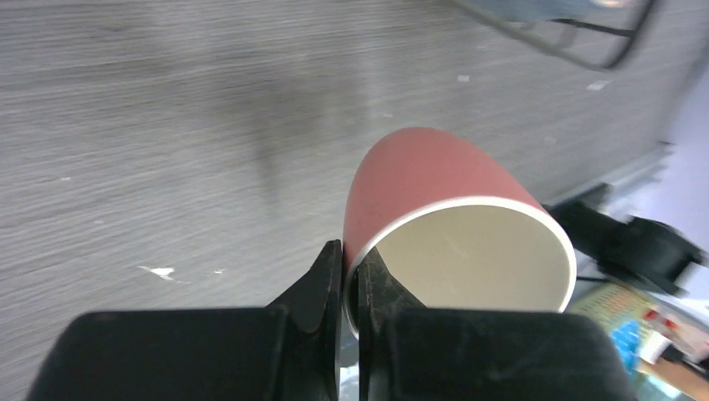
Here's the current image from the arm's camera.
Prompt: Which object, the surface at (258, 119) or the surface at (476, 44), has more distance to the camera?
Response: the surface at (476, 44)

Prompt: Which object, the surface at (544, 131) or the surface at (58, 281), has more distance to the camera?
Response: the surface at (544, 131)

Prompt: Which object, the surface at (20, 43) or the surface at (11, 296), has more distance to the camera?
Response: the surface at (11, 296)

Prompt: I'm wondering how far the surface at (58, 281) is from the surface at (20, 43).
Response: 130 mm

